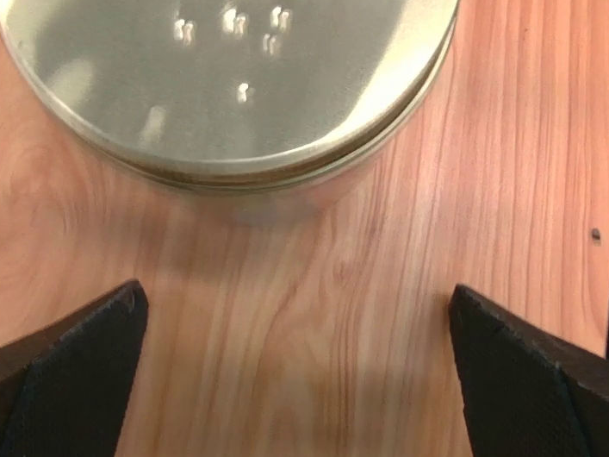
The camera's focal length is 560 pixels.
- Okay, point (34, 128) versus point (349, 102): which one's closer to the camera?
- Point (349, 102)
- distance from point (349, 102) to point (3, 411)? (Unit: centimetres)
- 7.0 centimetres
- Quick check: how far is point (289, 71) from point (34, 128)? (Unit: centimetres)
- 10.2 centimetres
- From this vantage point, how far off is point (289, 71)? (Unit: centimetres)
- 9.1 centimetres
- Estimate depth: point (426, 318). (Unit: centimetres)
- 15.3 centimetres
